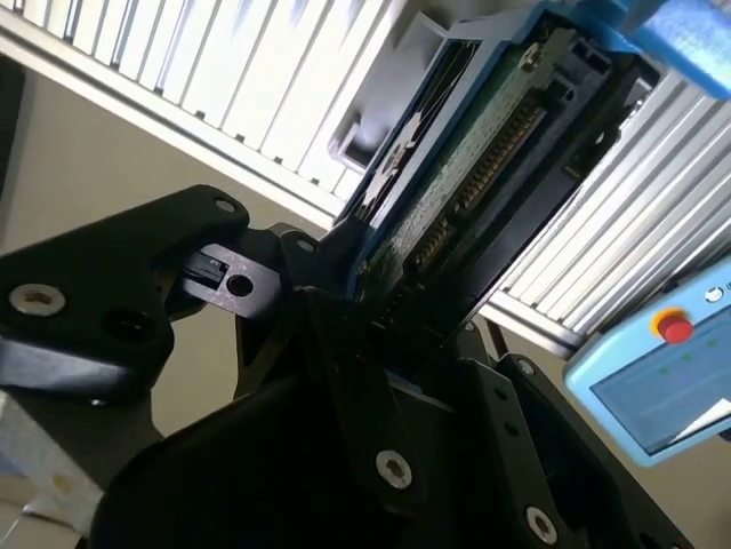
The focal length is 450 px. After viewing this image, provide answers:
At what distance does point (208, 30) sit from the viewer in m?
0.38

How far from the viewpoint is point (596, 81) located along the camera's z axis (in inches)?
3.39

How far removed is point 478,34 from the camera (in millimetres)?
127

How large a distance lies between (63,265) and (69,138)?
4.780 ft

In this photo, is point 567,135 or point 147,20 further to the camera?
point 147,20

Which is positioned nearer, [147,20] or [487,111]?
[487,111]

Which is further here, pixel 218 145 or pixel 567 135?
pixel 218 145

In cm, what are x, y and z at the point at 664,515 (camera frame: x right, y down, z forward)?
(5.7, 4.5, 8.5)

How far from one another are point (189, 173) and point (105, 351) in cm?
133.8

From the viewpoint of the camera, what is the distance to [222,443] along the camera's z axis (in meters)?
0.06

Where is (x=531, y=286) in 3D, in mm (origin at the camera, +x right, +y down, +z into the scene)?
(182, 9, 495)

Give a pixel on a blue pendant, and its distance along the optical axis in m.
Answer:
[651,390], 0.517 m

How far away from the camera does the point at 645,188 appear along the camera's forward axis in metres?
0.44

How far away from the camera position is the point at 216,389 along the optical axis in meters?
1.63

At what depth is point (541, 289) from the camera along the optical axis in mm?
497

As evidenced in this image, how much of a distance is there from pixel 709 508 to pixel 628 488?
255.6 centimetres

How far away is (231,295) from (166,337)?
3.1 cm

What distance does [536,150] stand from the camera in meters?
0.09
